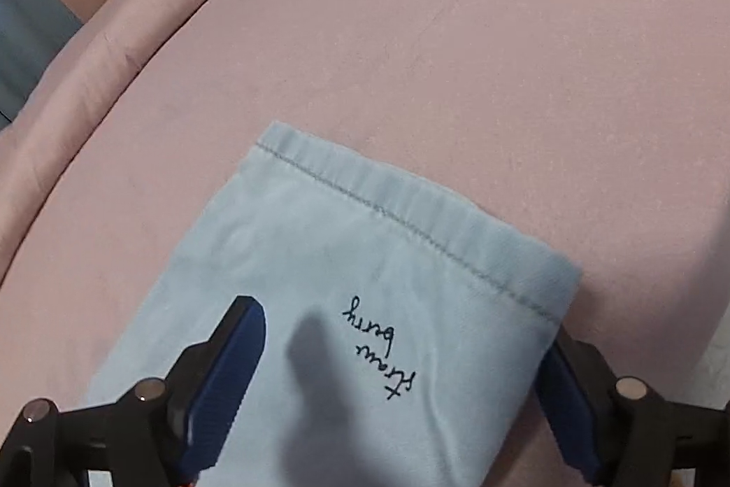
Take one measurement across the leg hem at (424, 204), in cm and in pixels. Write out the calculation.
Actual span ~ 1.7 cm
Endpoints: (408, 233), (436, 184)
Apparent span = sqrt((436 - 408)**2 + (233 - 184)**2) = 56 px
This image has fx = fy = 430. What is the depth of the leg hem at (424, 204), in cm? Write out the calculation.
Distance = focal length * actual span / apparent span = 430 * 1.7 / 56 = 13.1 cm
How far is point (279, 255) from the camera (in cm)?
15.0
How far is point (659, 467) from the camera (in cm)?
4.9
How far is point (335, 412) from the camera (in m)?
0.112
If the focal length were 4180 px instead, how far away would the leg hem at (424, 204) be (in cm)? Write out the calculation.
Distance = focal length * actual span / apparent span = 4180 * 1.7 / 56 = 126.9 cm
